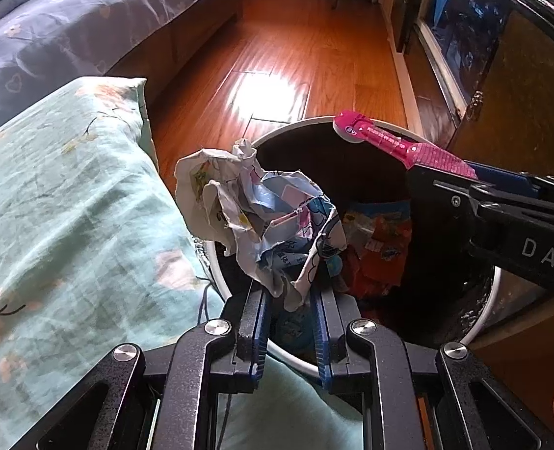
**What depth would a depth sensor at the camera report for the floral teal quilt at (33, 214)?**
166 millimetres

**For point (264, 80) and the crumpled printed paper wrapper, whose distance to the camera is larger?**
Point (264, 80)

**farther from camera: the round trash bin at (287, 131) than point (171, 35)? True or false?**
False

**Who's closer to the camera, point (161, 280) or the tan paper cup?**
I don't see a tan paper cup.

